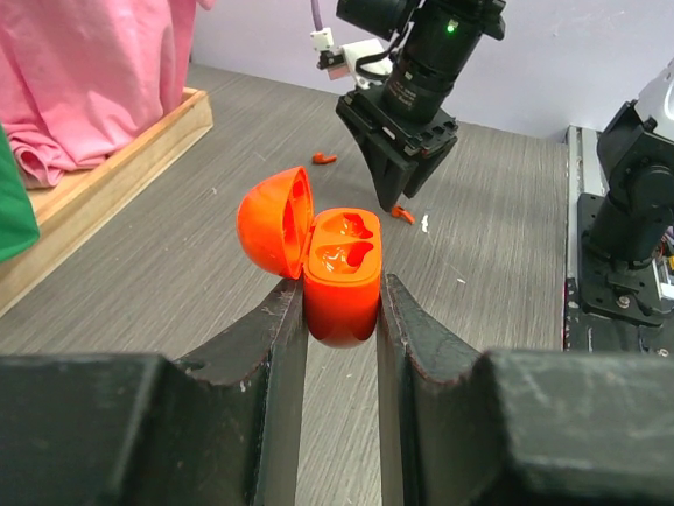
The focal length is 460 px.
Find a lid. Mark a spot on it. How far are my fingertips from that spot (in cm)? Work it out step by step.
Where the fingertips would meet: pixel (338, 280), depth ≈ 14.9 cm
Lid: pixel (276, 211), depth ≈ 11.2 cm
Ahead = object depth − fingertip depth = 11.2 − 14.9 = -3.7 cm
Right of the fingertips ≈ -1.5 cm
Down from the fingertips ≈ -2.1 cm
Distance = √(ahead² + right² + down²) = √((-3.7)² + (-1.5)² + (-2.1)²) = 4.5 cm
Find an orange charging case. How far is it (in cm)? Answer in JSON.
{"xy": [334, 246], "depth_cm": 12.5}
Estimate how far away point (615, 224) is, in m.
0.440
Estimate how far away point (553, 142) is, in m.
0.680
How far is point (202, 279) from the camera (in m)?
0.426
